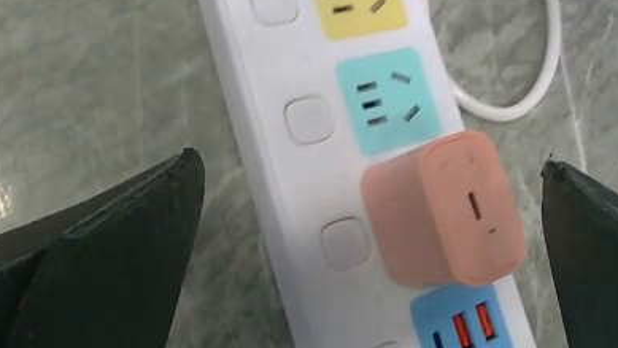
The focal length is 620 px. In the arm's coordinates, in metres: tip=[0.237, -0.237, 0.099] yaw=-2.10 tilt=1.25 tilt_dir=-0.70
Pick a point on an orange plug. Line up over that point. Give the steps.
Orange plug: at (440, 205)
Going straight down, the gripper lands at: (296, 204)
Offset right in the picture: about 0.029 m
Offset up in the picture: about -0.004 m
Picture right, in the arm's axes = (cos(yaw), sin(yaw)) = (cos(-2.10), sin(-2.10)) = (-0.505, -0.863)
Picture up, in the arm's axes = (-sin(yaw), cos(yaw)) = (0.863, -0.505)
Move = offset right * picture right + offset up * picture up = 0.029 * (-0.505, -0.863) + (-0.004) * (0.863, -0.505) = (-0.018, -0.023) m
New position = tip + move = (0.237, -0.237) + (-0.018, -0.023) = (0.219, -0.260) m
Length of the move = sqrt((-0.018)^2 + (-0.023)^2) = 0.029 m
Lined up already (within 0.02 m)? 0.029 >= 0.02, so no
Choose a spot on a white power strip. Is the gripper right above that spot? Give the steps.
White power strip: at (331, 70)
Going straight down, the gripper lands at: (296, 204)
Offset right in the picture: about 0.009 m
Offset up in the picture: about 0.046 m
Picture right, in the arm's axes = (cos(yaw), sin(yaw)) = (cos(-2.10), sin(-2.10)) = (-0.505, -0.863)
Picture up, in the arm's axes = (-sin(yaw), cos(yaw)) = (0.863, -0.505)
Move = offset right * picture right + offset up * picture up = 0.009 * (-0.505, -0.863) + 0.046 * (0.863, -0.505) = (0.035, -0.031) m
New position = tip + move = (0.237, -0.237) + (0.035, -0.031) = (0.272, -0.268) m
Length of the move = sqrt(0.035^2 + (-0.031)^2) = 0.047 m
Lined up (within 0.02 m)? 0.047 >= 0.02, so no
